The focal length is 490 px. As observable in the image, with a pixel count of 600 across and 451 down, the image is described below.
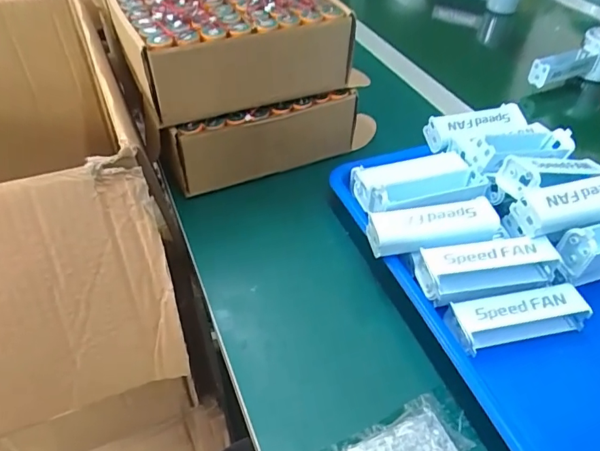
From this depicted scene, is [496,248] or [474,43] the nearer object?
[496,248]

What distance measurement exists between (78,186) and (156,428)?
44.8cm

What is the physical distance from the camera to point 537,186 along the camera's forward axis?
379 millimetres

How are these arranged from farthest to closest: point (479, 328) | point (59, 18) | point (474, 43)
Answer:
point (474, 43)
point (59, 18)
point (479, 328)

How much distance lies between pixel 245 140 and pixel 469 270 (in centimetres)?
23.9

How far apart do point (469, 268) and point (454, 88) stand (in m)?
0.710

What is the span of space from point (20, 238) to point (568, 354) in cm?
40.9

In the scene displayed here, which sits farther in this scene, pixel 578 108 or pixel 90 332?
pixel 578 108

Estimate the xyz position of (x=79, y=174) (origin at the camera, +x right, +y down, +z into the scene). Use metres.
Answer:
(-0.158, -0.036, 0.349)

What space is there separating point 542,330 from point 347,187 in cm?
21.1

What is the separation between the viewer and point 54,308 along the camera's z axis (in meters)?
0.354

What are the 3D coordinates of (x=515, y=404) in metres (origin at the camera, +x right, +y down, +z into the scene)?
(0.159, 0.132, 0.360)

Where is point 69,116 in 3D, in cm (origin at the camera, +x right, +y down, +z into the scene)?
(-37.1, -17.5, 78.2)

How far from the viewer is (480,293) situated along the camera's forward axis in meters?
0.372

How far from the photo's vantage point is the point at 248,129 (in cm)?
46.2

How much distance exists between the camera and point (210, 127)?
1.453 feet

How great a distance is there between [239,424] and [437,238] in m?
0.509

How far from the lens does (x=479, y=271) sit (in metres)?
0.362

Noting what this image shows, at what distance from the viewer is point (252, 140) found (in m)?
0.472

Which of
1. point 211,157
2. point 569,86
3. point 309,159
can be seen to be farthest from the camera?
point 569,86

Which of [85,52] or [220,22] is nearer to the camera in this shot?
[220,22]

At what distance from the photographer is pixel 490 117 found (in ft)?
1.634

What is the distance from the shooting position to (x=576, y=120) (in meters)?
0.725
